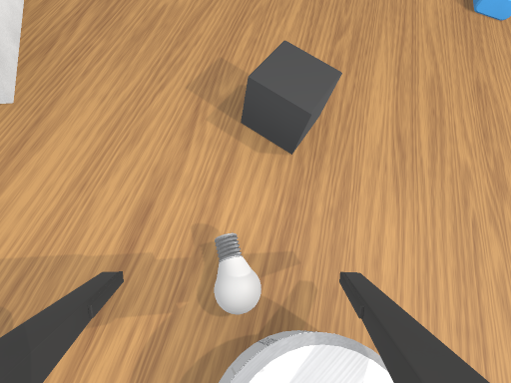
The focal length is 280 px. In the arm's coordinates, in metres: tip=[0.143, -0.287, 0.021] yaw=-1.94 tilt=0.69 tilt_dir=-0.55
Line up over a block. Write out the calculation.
Block: at (287, 95)
Where the gripper would land if lowered straight down: (230, 280)
Error right in the image ≈ 0.025 m
Error up in the image ≈ 0.089 m
Image right, in the arm's axes = (cos(yaw), sin(yaw)) = (cos(-1.94), sin(-1.94)) = (-0.361, -0.933)
Image up, in the arm's axes = (-sin(yaw), cos(yaw)) = (0.933, -0.361)
Move = error right · image right + error up · image up = 0.025 · (-0.361, -0.933) + 0.089 · (0.933, -0.361) = (0.074, -0.055) m
New position = tip + move = (0.143, -0.287) + (0.074, -0.055) = (0.217, -0.342) m
Distance to move = √(0.074² + (-0.055)²) = 0.092 m
Lined up before moving (within 0.02 m)? 0.092 ≥ 0.02, so no
